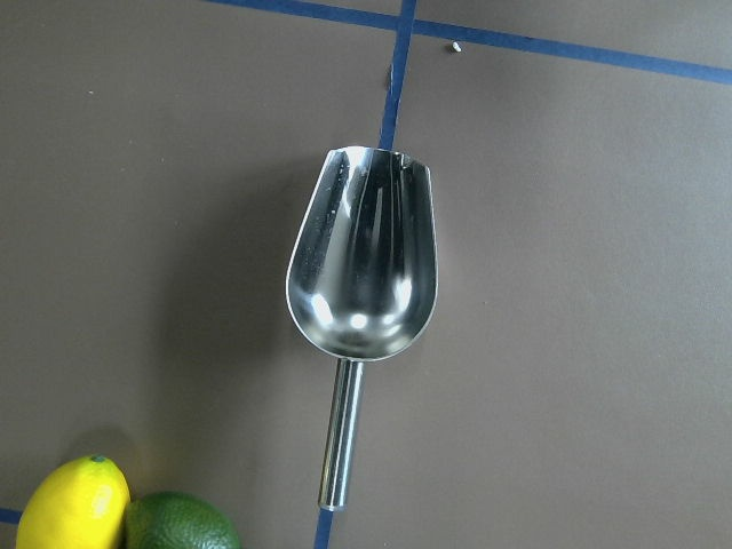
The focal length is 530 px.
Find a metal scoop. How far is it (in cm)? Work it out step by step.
Pixel: (361, 273)
Edge pixels: (299, 328), (423, 328)
Size in the image = 423 − 299 = 124 px
Real size ≈ 8.1 cm
Distance from the camera = focal length × real size / size in the image = 530 × 8.1 / 124 = 34.6 cm
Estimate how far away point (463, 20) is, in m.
0.380
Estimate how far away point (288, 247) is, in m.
0.385
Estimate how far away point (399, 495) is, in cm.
39.0
